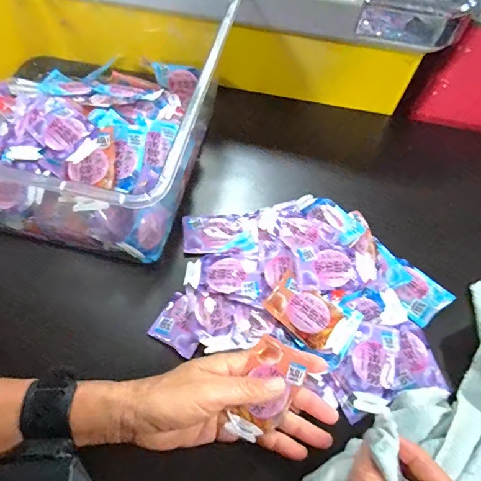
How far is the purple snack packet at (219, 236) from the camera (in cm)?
41.2
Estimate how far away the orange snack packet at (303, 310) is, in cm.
35.7
